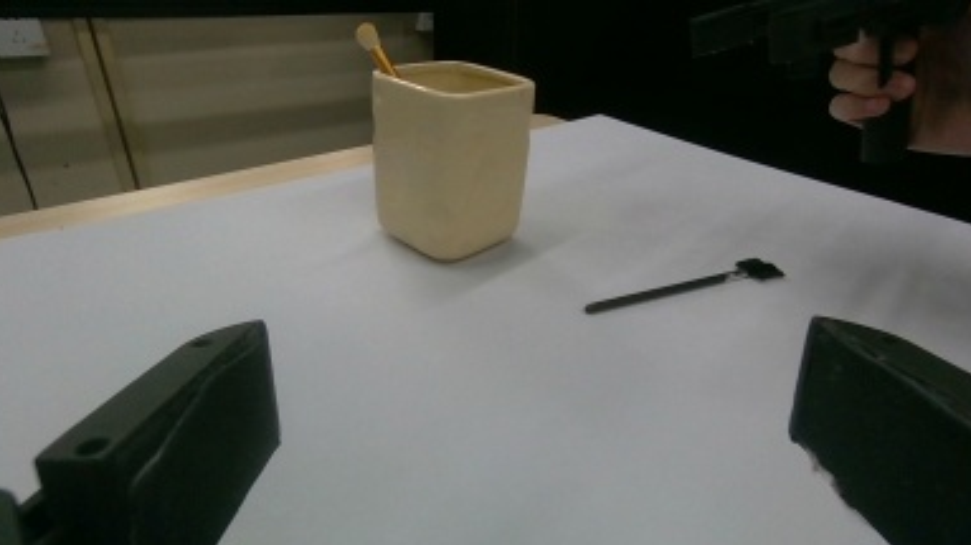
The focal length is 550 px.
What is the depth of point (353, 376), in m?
0.270
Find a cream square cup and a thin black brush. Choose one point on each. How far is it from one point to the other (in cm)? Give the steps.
Cream square cup: at (450, 158), depth ≈ 32.2 cm
Thin black brush: at (680, 287), depth ≈ 36.1 cm
Offset across the image ≈ 16.7 cm
Depth offset = 36.1 - 32.2 = 3.9 cm
Total distance = √(offset across the image² + depth offset²) = √(16.7² + 3.9²) = 17.1 cm
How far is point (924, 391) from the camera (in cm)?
6.9
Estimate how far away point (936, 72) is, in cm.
31.7
